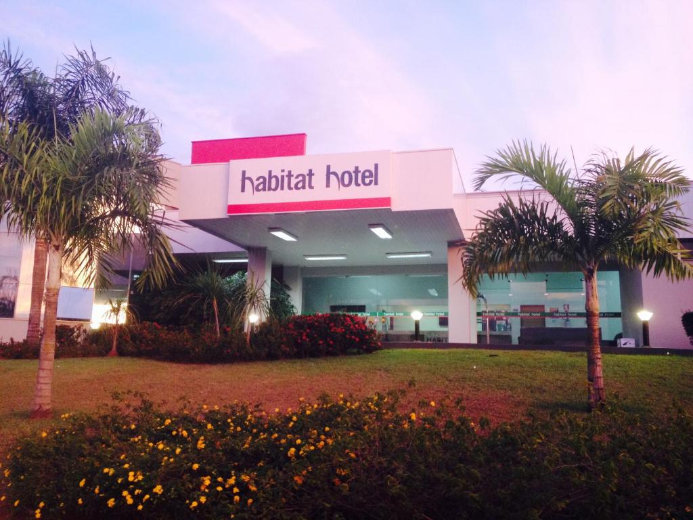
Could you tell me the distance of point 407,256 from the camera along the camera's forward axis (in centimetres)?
1861

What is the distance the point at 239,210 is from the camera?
13.6 m

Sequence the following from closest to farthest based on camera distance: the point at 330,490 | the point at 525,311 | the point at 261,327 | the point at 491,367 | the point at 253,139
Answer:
the point at 330,490, the point at 491,367, the point at 261,327, the point at 525,311, the point at 253,139

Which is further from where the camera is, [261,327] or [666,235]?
[261,327]

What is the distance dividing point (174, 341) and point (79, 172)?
22.6 ft

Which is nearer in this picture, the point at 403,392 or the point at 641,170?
the point at 403,392

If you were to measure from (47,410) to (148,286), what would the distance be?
13675mm

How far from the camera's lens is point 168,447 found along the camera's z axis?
5336mm

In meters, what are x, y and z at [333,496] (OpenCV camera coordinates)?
(-0.09, 1.72, 4.31)

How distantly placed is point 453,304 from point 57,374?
9811mm

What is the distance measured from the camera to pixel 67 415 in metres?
6.95

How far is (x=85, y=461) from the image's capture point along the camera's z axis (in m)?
5.20

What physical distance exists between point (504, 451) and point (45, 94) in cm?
1337

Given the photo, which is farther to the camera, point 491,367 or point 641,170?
point 491,367

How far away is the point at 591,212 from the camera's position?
8039 millimetres

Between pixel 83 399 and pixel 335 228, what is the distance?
7.33 metres

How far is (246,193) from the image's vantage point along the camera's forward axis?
13648mm

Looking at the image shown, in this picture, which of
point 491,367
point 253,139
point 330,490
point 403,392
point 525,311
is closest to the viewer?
point 330,490

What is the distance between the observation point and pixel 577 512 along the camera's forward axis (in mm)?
3953

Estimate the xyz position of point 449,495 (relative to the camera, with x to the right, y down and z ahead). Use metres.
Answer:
(0.70, 1.62, 4.07)

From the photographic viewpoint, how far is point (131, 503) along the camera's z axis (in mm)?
4738

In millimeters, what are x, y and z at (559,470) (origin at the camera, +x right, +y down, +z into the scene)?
(1570, 1555, 4387)

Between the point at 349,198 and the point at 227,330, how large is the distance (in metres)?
4.65
